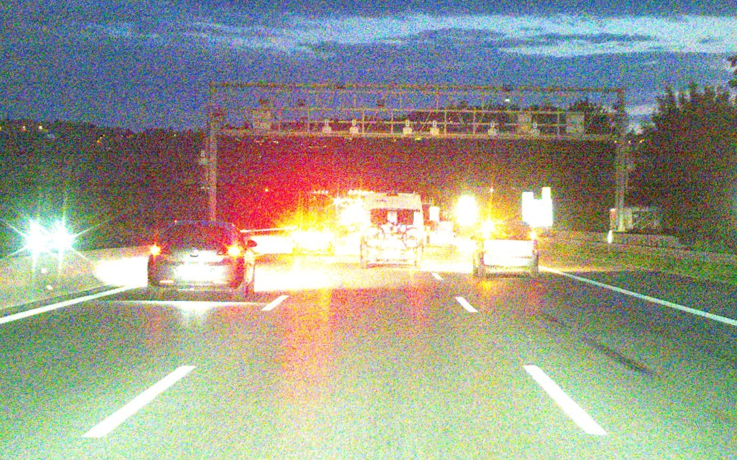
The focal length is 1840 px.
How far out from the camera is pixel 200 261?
3218 cm

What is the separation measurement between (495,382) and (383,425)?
3561 mm

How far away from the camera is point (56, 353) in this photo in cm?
2004

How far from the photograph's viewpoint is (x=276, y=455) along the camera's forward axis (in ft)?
38.3

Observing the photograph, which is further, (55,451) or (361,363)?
(361,363)

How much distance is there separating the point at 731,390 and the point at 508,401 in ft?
7.74

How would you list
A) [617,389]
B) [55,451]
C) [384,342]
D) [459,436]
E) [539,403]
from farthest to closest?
[384,342] → [617,389] → [539,403] → [459,436] → [55,451]

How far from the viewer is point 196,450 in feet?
39.5

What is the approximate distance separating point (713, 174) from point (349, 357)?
198 ft

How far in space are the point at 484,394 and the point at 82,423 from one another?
3851 mm

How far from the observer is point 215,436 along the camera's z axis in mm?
12956

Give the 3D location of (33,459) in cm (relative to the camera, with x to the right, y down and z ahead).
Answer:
(-206, 140, 1137)

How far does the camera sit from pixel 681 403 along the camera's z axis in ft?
50.1

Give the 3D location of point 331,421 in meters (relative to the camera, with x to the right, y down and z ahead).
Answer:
(-0.28, 1.42, 13.73)

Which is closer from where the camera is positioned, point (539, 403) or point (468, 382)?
point (539, 403)

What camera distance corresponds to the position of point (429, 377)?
17.4 m

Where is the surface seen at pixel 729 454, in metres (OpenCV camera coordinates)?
(2.35, 1.45, 11.96)

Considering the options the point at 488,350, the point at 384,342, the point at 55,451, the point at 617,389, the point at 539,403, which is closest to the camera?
the point at 55,451

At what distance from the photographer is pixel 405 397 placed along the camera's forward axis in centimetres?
1548

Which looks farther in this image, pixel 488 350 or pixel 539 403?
pixel 488 350

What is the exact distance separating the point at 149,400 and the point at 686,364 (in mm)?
6758

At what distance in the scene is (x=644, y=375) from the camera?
58.4 feet

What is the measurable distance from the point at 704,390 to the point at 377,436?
4669 millimetres
